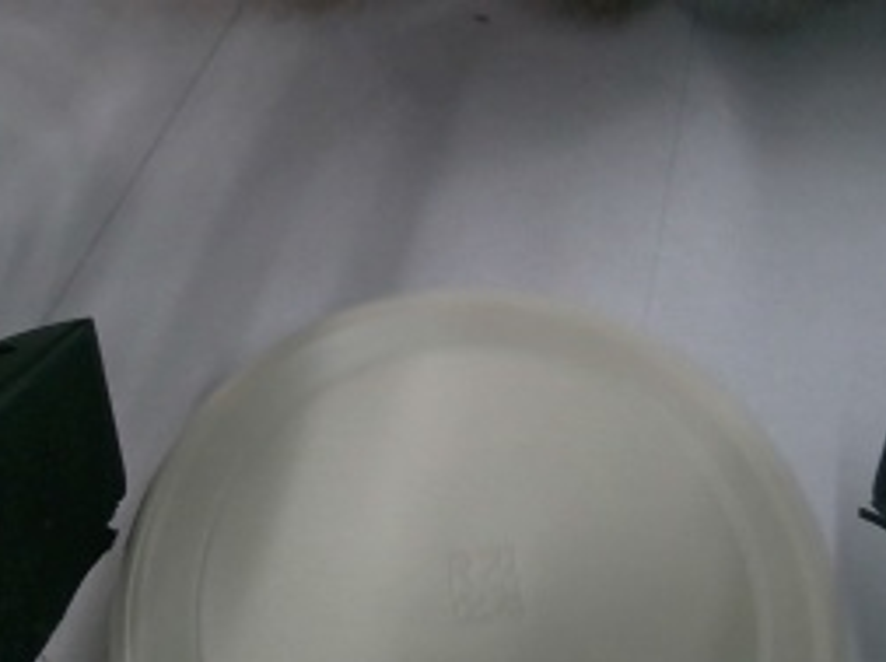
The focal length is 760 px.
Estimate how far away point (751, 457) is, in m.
0.120
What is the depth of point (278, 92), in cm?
14.7
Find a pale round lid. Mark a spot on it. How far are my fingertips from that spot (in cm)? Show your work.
Where the fingertips would meet: pixel (485, 387), depth ≈ 10.8 cm
Pale round lid: pixel (474, 632), depth ≈ 10.4 cm
Ahead = object depth − fingertip depth = 10.4 − 10.8 = -0.4 cm
Right of the fingertips ≈ -0.2 cm
Down from the fingertips ≈ 3.3 cm
Total distance = √(ahead² + right² + down²) = √((-0.4)² + (-0.2)² + 3.3²) = 3.3 cm
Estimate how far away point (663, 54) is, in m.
0.163
